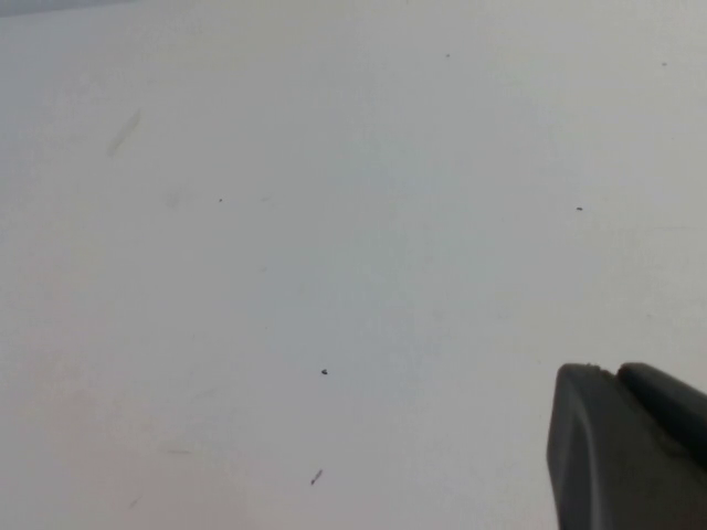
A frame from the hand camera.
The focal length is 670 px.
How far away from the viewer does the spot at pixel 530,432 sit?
11.9 inches

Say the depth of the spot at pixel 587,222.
15.2 inches

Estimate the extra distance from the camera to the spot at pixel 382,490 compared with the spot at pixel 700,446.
8.0 inches

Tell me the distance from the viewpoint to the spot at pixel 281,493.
11.4 inches

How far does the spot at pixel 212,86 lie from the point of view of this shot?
20.0 inches

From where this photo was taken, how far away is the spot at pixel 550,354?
12.9 inches

